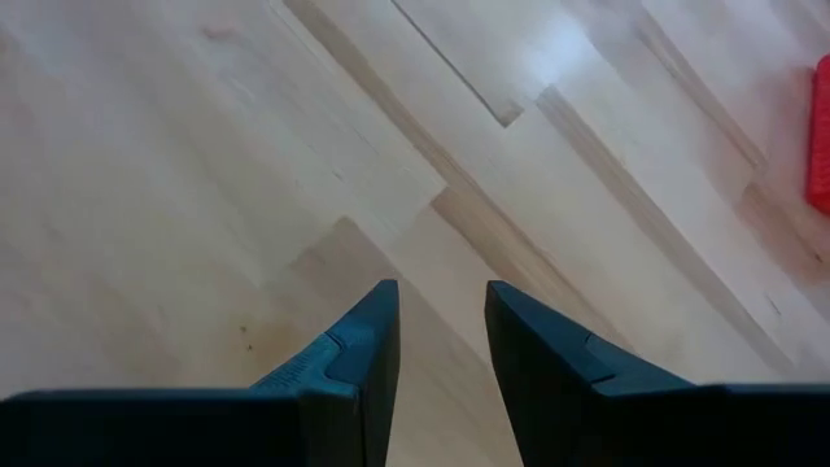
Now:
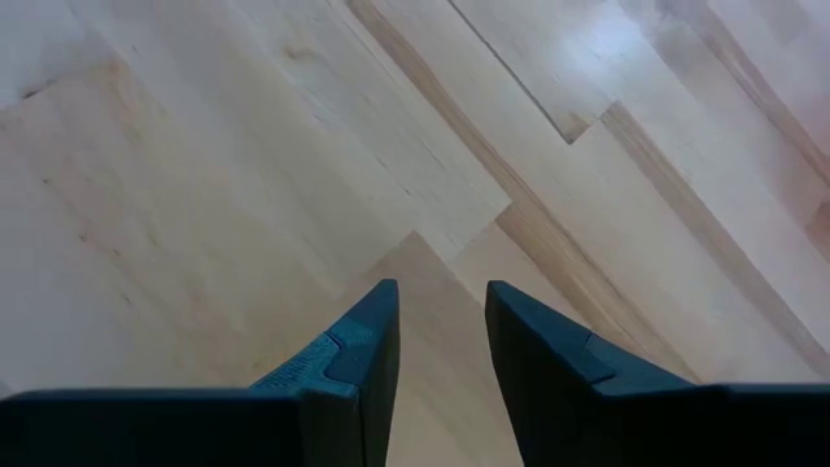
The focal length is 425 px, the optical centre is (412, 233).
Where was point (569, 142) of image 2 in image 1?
[505, 125]
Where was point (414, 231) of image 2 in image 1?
[345, 216]
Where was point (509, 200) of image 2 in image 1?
[444, 184]
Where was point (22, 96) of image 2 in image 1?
out of view
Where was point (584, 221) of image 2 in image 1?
[522, 203]
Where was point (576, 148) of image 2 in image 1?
[511, 131]
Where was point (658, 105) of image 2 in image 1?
[591, 90]
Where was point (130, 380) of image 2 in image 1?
[22, 386]
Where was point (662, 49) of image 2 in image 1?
[593, 37]
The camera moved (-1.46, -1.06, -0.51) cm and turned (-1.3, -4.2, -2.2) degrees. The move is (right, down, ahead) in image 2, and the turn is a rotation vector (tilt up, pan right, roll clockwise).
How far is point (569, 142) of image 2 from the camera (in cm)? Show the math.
Same point in image 1: (505, 125)
Lens distortion: small
With the camera's turn undone = (505, 125) rotated by (1.3, 4.2, 2.2) degrees = (543, 117)
Shift in x = 543 − 569 = -26 px
Pixels from centre = 543 − 412 = 131 px
Depth = (focal length × move right − pixels from centre × move ahead) ÷ shift = (425 × (-1.46) − 131 × (-0.51)) ÷ (-26) = (-620.5 − (-66.81)) ÷ (-26) = -553.69 ÷ (-26) = 21.3 cm
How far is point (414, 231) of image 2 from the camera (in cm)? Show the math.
Same point in image 1: (345, 216)
Lens distortion: small
With the camera's turn undone = (345, 216) rotated by (1.3, 4.2, 2.2) degrees = (377, 205)
Shift in x = 377 − 414 = -37 px
Pixels from centre = 377 − 412 = -35 px
Depth = (focal length × move right − pixels from centre × move ahead) ÷ shift = (425 × (-1.46) − (-35) × (-0.51)) ÷ (-37) = (-620.5 − 17.85) ÷ (-37) = -638.35 ÷ (-37) = 17.3 cm
